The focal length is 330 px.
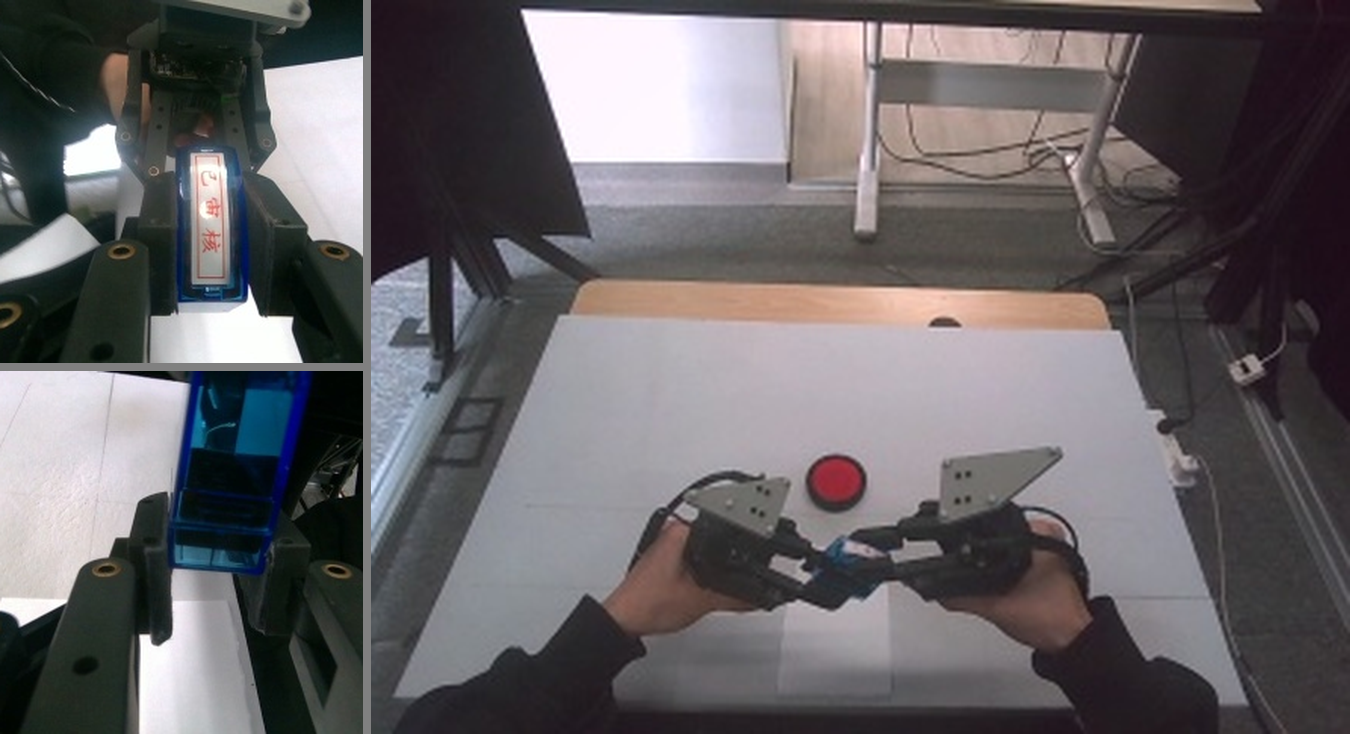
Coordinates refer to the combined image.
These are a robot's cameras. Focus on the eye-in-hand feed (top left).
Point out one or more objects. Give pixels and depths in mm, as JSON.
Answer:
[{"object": "stamp", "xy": [211, 220], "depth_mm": 94}]

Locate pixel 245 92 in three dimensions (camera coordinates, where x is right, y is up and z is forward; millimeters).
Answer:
(35, 48, 178)

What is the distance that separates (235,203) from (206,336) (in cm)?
18.4

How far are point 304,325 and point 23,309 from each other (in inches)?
2.28

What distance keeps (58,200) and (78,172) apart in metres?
0.909

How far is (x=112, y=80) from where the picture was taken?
26.3cm

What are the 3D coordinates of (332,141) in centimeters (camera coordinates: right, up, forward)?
(17.8, 4.7, 39.0)

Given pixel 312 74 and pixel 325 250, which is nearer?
pixel 325 250

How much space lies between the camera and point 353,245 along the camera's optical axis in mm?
290

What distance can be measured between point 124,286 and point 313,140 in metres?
0.381

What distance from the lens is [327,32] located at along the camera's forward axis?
1.051m

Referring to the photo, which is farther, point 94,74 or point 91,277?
point 94,74

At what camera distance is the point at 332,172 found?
35.4 centimetres

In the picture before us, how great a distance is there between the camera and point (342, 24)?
1027 mm

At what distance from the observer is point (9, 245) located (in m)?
0.335

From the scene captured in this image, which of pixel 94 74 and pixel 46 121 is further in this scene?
pixel 46 121

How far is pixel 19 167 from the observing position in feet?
1.495

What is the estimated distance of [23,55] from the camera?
29.7 cm
